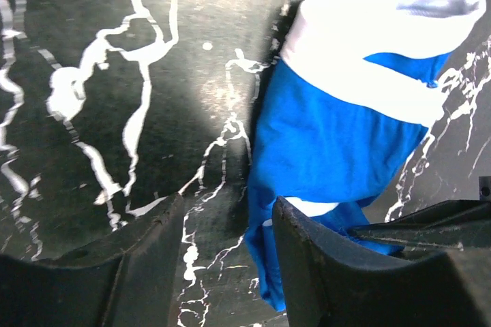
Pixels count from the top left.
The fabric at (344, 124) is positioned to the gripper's right.
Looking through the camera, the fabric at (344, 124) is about 15.0 centimeters away.
